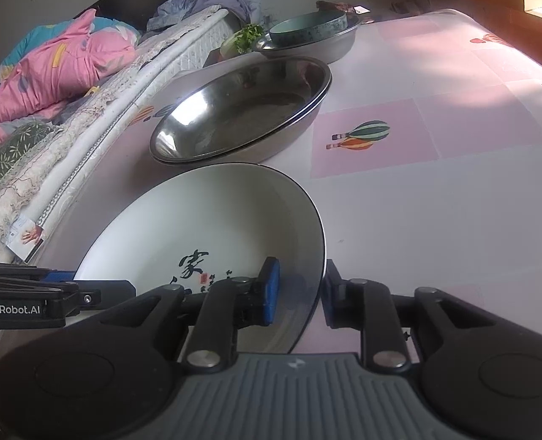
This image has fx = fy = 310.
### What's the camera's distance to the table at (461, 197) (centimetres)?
17.5

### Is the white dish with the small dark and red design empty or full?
The white dish is empty.

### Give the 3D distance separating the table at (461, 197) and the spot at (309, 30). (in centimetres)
29.6

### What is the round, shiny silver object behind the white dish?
A metal bowl

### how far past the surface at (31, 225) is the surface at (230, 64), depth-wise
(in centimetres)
15.5

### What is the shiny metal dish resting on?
It is resting on the table with the pale pink and white covering.

